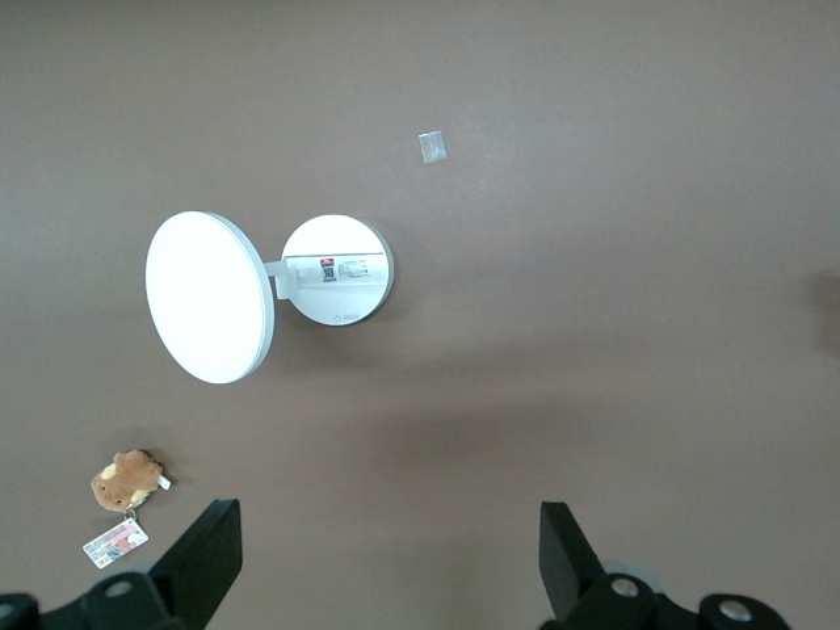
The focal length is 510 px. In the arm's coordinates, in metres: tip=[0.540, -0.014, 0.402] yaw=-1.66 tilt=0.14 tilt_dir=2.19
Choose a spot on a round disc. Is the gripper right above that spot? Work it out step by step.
Round disc: pixel (209, 295)
Where the gripper would land: (454, 311)
Offset right in the picture ≈ -0.151 m
Offset up in the picture ≈ 0.049 m
Picture right, in the arm's axes = (cos(yaw), sin(yaw)) = (cos(-1.66), sin(-1.66)) = (-0.089, -0.996)
Picture up, in the arm's axes = (-sin(yaw), cos(yaw)) = (0.996, -0.089)
Move = offset right × picture right + offset up × picture up = -0.151 × (-0.089, -0.996) + 0.049 × (0.996, -0.089) = (0.062, 0.146) m
New position = tip + move = (0.540, -0.014) + (0.062, 0.146) = (0.602, 0.132) m
Distance to move = √(0.062² + 0.146²) = 0.159 m
Lined up (within 0.02 m)? 0.159 ≥ 0.02, so no
